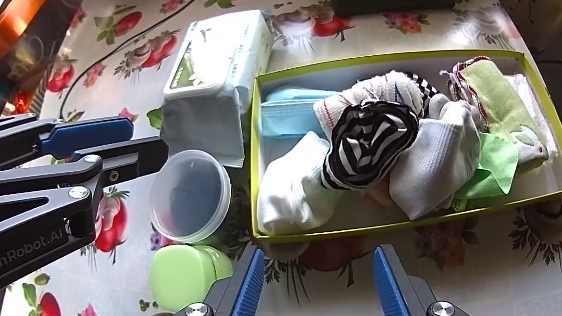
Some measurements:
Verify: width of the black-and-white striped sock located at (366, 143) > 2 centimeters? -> yes
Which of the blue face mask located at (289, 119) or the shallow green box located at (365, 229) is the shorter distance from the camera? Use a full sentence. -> Of the blue face mask located at (289, 119) and the shallow green box located at (365, 229), the camera is closer to the shallow green box.
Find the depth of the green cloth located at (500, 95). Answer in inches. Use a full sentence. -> In this image, the depth of the green cloth located at (500, 95) is roughly 8.3 inches.
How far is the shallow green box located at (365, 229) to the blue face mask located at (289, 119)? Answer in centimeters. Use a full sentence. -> From the shallow green box located at (365, 229) to the blue face mask located at (289, 119) it is 11.2 centimeters.
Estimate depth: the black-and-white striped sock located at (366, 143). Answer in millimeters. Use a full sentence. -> In this image, the depth of the black-and-white striped sock located at (366, 143) is roughly 195 millimeters.
